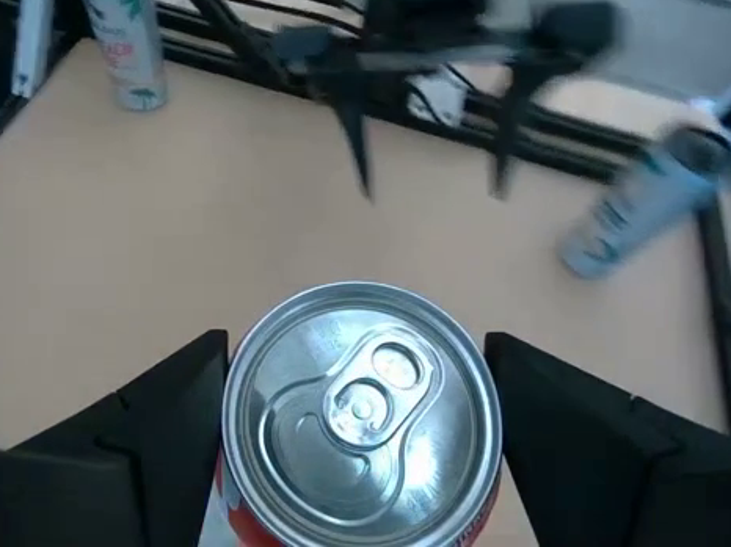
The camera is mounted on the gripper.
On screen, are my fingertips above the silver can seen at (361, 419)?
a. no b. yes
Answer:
b
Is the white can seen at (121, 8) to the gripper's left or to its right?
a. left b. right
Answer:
a
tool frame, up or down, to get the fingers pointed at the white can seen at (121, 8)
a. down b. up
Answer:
b
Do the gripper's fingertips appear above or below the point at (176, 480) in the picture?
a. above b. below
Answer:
a
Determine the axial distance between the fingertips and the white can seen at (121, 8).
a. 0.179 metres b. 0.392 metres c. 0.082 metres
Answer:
b
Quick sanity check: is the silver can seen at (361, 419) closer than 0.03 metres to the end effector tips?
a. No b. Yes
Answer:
b
